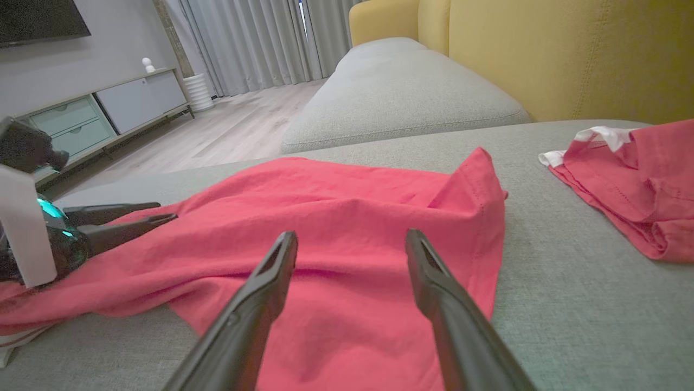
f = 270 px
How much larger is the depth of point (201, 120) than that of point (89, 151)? 85.9 cm.
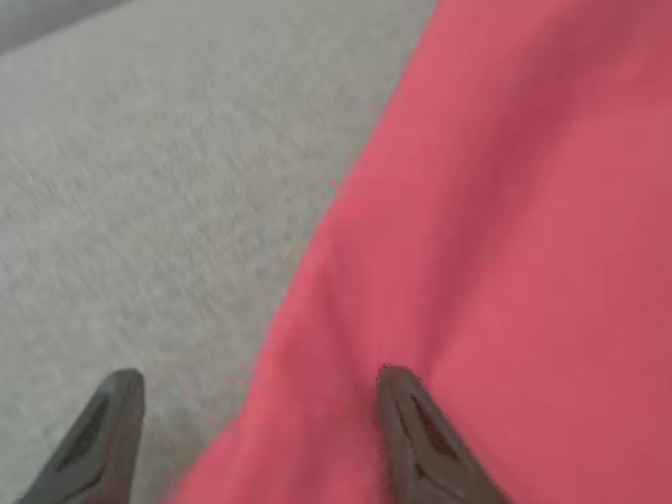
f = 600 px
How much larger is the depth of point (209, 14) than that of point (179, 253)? 8.3 cm.
